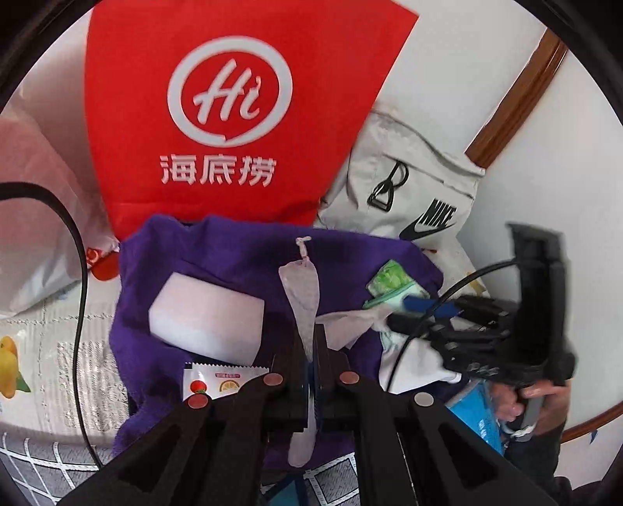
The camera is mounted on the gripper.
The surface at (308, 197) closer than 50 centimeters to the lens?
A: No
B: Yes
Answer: B: Yes
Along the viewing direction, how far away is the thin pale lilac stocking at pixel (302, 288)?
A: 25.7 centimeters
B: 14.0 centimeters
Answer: B: 14.0 centimeters
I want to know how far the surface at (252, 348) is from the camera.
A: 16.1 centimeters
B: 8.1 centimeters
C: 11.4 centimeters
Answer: A: 16.1 centimeters
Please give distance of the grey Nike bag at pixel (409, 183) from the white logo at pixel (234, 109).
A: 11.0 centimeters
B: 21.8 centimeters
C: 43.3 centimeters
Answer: B: 21.8 centimeters
